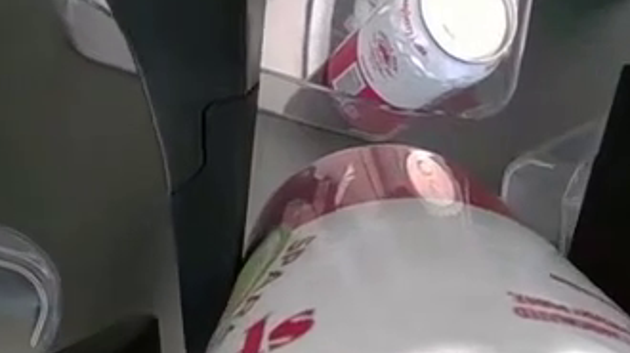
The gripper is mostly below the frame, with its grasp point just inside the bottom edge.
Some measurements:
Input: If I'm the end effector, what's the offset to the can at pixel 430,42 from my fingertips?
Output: Shift 4.5 centimetres to the right, 3.8 centimetres up and 22.3 centimetres forward.
